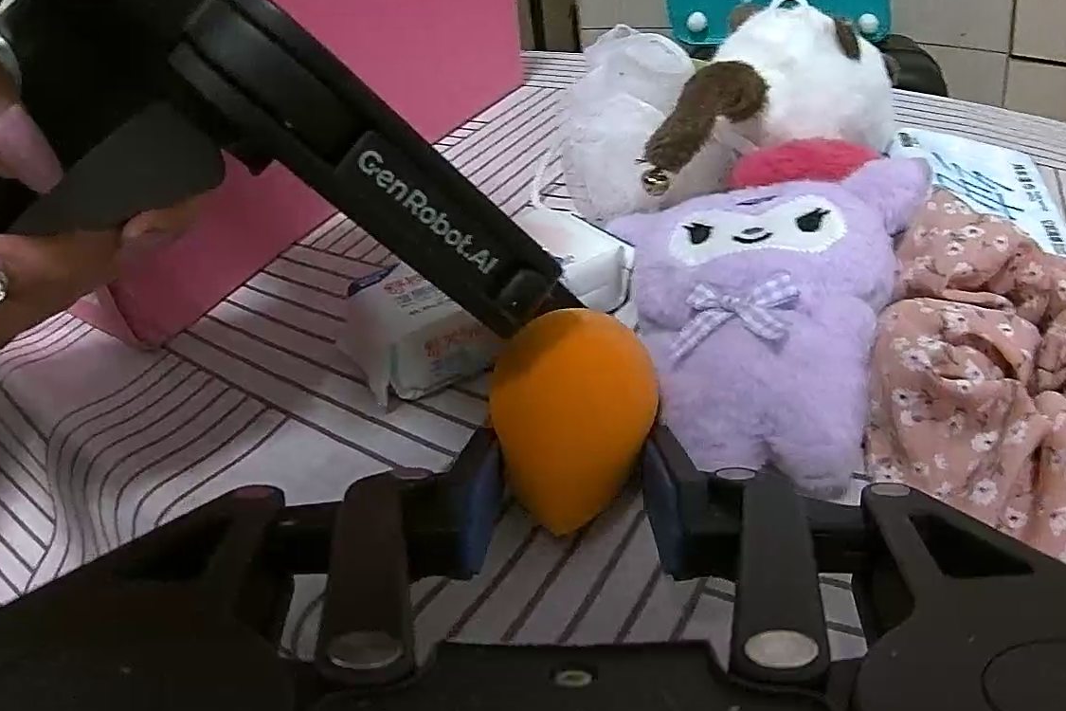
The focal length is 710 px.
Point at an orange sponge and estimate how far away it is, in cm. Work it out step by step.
Pixel: (574, 385)
Endpoints: (507, 474), (640, 341)
Apparent span = √((640 - 507)² + (474 - 341)²) = 188 px
Actual span ≈ 4.0 cm
Distance = focal length × actual span / apparent span = 710 × 4.0 / 188 = 15.1 cm
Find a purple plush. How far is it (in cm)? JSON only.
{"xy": [764, 291], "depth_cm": 16.3}
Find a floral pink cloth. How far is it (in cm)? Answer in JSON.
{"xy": [1027, 458], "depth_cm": 11.7}
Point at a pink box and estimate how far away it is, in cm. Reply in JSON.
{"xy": [411, 0], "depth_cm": 30.6}
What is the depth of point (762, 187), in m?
0.202
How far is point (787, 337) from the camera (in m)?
0.152
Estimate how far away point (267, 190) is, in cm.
25.8
